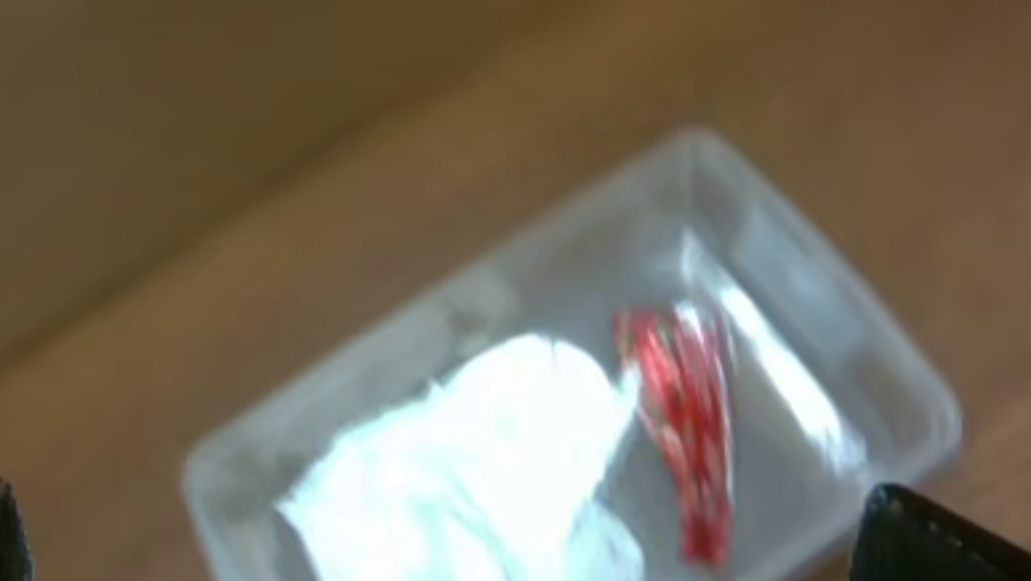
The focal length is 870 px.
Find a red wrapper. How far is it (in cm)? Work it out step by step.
Location: (675, 339)
Edge pixels: (665, 307), (727, 555)
Size in the image = √((727 - 665)² + (555 - 307)²) = 256 px
Actual size ≈ 13.1 cm
Depth = focal length × actual size / size in the image = 870 × 13.1 / 256 = 44.5 cm
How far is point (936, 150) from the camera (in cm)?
51.5
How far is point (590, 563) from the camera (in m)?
0.442
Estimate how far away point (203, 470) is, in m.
0.418
